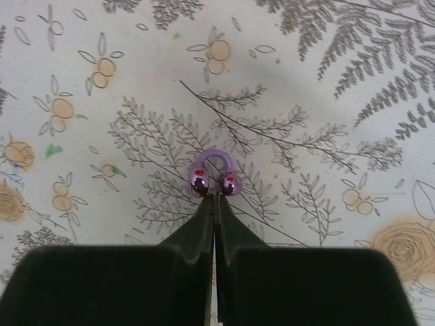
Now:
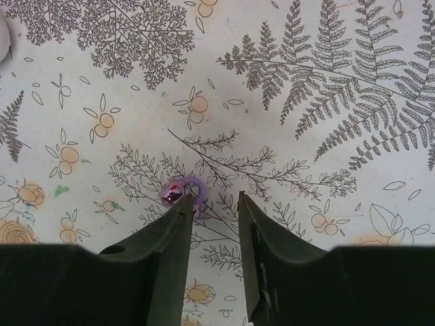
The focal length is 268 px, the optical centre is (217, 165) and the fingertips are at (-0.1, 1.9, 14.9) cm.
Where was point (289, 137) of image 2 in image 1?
[327, 96]
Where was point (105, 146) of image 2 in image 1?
[104, 99]
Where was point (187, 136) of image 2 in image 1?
[204, 91]
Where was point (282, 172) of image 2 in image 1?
[314, 139]
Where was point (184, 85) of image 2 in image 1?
[203, 25]
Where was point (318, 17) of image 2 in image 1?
out of view
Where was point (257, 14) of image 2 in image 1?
out of view
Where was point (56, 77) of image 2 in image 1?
[45, 10]
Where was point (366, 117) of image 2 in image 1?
[426, 73]
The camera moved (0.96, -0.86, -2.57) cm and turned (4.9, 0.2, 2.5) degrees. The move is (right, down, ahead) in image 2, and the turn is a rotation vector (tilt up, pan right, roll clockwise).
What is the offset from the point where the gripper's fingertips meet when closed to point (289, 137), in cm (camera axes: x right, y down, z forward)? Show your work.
In image 1: (327, 96)
Lens distortion: small
Without the rotation = (327, 96) rotated by (-4.9, -0.2, -2.5) degrees = (321, 115)
Shift in x = 321 - 289 = 32 px
Pixels from centre = 321 - 217 = 104 px
Depth = (focal length * move right - pixels from centre * move ahead) / shift = (268 * 0.96 - 104 * (-2.57)) / 32 = (257.28 - (-267.28)) / 32 = 524.56 / 32 = 16.4 cm
Right of the camera = (x - centre x) * depth / focal length = (289 - 217) * 16.4 / 268 = 4.4 cm
Down from the camera = (y - centre y) * depth / focal length = (137 - 165) * 16.4 / 268 = -1.7 cm
Offset = (right, down, depth) - fingertips = (4.4, -1.7, 16.4) - (-0.1, 1.9, 14.9) = (4.5, -3.6, 1.5) cm
Between the fingers? no
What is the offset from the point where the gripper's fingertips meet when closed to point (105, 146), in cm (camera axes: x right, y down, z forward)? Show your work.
In image 1: (104, 99)
Lens distortion: small
Without the rotation = (104, 99) rotated by (-4.9, -0.2, -2.5) degrees = (103, 128)
Shift in y = 128 - 146 = -18 px
Pixels from centre = 128 - 165 = -37 px
Depth = (focal length * move down - pixels from centre * move ahead) / shift = (268 * (-0.86) - (-37) * (-2.57)) / (-18) = (-230.48 - 95.09) / (-18) = -325.57 / (-18) = 18.1 cm
Right of the camera = (x - centre x) * depth / focal length = (105 - 217) * 18.1 / 268 = -7.6 cm
Down from the camera = (y - centre y) * depth / focal length = (146 - 165) * 18.1 / 268 = -1.3 cm
Offset = (right, down, depth) - fingertips = (-7.6, -1.3, 18.1) - (-0.1, 1.9, 14.9) = (-7.5, -3.2, 3.2) cm
Between the fingers? no
